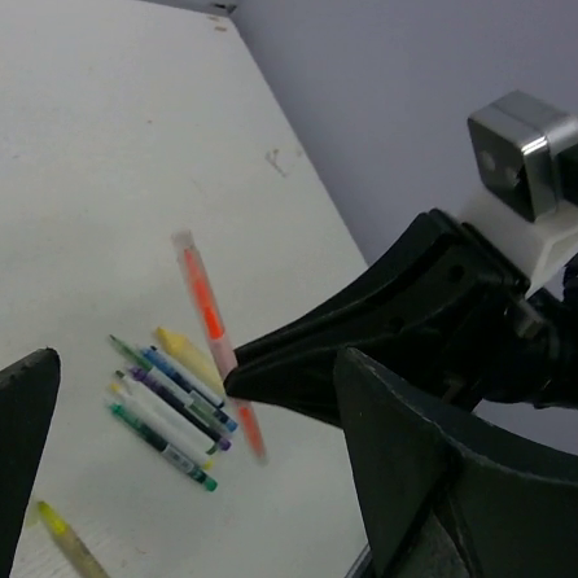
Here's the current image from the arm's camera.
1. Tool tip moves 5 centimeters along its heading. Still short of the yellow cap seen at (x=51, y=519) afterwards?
No
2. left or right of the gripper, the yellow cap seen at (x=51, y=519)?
left
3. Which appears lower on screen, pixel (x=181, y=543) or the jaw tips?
Pixel (x=181, y=543)
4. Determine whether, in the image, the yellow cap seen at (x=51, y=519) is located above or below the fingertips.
Below
